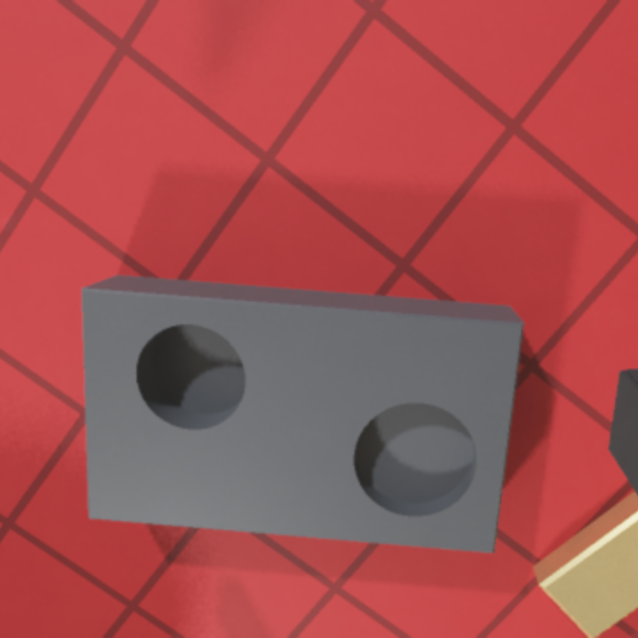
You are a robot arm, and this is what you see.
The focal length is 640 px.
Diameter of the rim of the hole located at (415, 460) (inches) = 1
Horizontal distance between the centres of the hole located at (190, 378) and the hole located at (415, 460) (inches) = 2
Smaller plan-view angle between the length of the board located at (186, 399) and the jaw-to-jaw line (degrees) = 6
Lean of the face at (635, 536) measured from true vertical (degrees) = 90
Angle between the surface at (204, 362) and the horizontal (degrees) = 0
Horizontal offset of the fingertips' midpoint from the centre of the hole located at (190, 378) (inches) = 1
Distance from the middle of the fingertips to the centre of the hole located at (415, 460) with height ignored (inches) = 1
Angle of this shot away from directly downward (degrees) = 15
